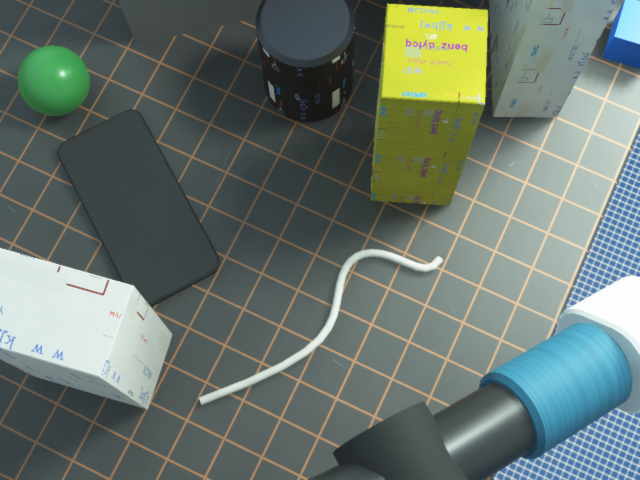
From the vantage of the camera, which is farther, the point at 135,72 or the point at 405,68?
the point at 135,72

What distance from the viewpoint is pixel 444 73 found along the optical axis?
63.3 centimetres

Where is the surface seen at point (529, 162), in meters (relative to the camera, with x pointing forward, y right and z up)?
(0.830, 0.172, 0.064)

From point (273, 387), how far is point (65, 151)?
10.19 inches

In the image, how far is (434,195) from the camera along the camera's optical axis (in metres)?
0.798

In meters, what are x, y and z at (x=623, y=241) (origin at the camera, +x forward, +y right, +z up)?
(1.583, 0.475, -0.002)

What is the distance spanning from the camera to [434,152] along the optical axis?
0.711 meters

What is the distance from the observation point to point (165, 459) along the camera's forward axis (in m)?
0.766

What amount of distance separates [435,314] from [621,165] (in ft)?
0.654

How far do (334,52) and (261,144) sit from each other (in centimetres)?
12.8

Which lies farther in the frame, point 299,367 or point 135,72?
point 135,72

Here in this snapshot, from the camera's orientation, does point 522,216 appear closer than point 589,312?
No

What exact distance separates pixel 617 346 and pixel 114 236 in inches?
16.37

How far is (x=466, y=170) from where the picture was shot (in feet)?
2.718

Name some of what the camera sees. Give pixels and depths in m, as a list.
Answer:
- box (79, 329): 0.631 m
- phone (138, 207): 0.815 m

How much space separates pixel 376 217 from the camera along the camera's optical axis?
0.818 m

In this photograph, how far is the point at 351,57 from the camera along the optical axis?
0.778 metres

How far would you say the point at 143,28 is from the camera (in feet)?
2.766
